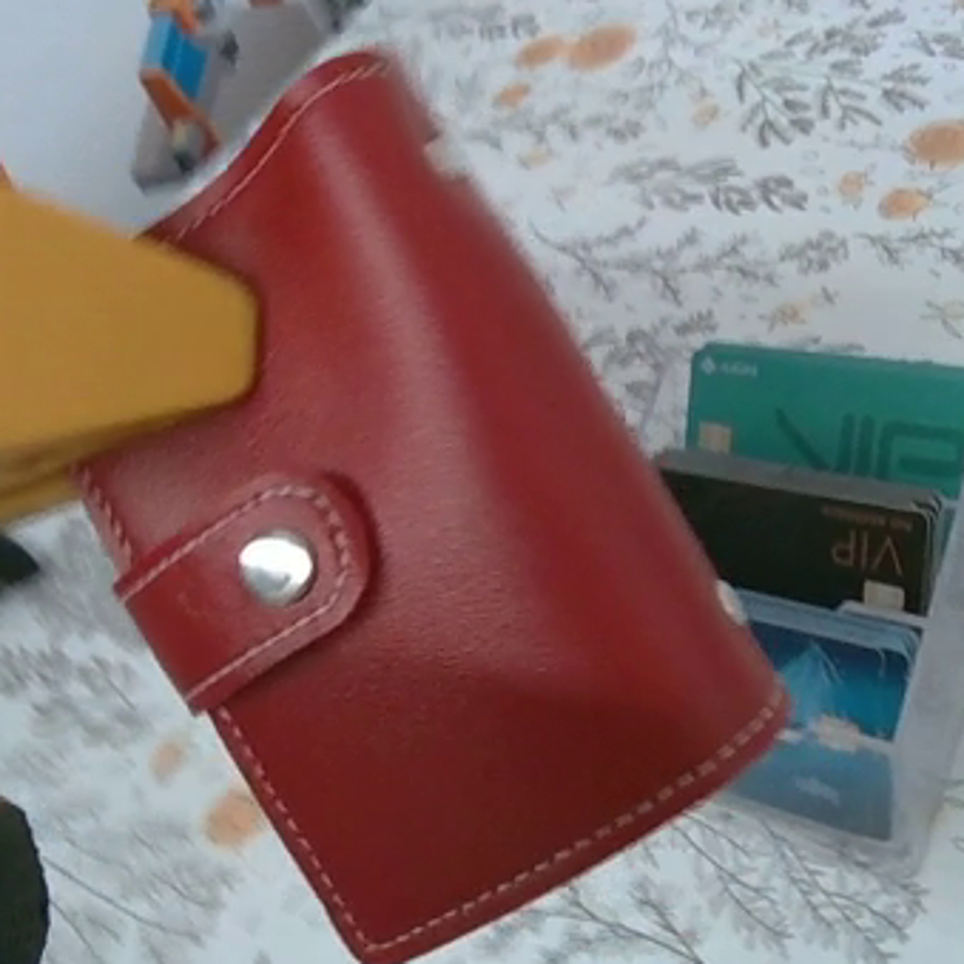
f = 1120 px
Q: To move the view from the wallet over to the teal card at <834, 413>, should the frame pan right or left?
A: Right.
Q: To approach the teal card at <834, 413> from its side facing toward the gripper, should you come in from the right or left, in the camera's view?
A: Left.
